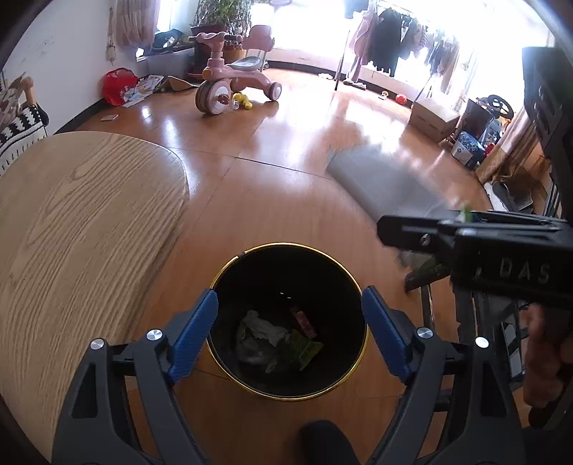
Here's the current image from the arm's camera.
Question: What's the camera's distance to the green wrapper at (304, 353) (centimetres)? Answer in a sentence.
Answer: The estimated depth of the green wrapper at (304, 353) from the camera is 42.4 centimetres.

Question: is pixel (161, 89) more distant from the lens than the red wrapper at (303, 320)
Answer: Yes

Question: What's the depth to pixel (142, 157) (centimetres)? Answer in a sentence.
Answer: From the lens, pixel (142, 157) is about 17.1 centimetres away.

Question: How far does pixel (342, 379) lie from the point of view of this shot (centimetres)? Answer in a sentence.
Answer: Pixel (342, 379) appears at a camera distance of 24.0 centimetres.

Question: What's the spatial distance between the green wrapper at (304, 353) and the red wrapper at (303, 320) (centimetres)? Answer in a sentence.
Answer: In the real scene, the green wrapper at (304, 353) and the red wrapper at (303, 320) are separated by 7.8 centimetres, point to point.

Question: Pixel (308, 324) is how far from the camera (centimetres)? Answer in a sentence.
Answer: Relative to the camera, pixel (308, 324) sits at a depth of 47.4 centimetres.

